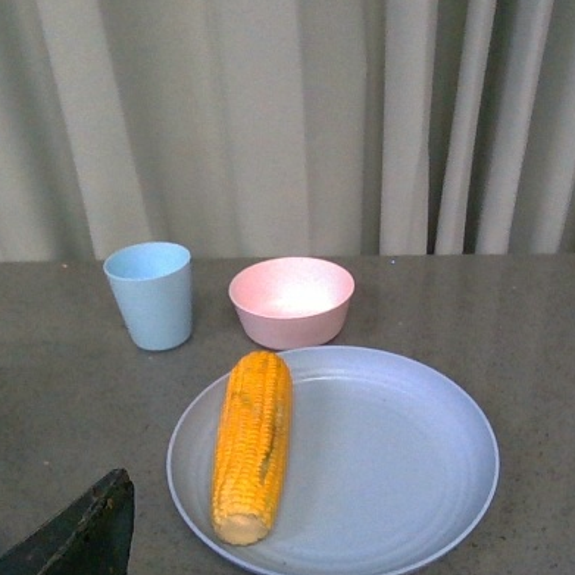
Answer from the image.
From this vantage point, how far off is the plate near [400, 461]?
16.4 inches
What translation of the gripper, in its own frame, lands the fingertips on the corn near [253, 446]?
2.1 inches left; 6.7 inches down; 8.5 inches forward
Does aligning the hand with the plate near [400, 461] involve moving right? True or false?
true
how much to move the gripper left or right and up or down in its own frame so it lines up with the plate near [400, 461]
1.8 inches right; 8.1 inches down
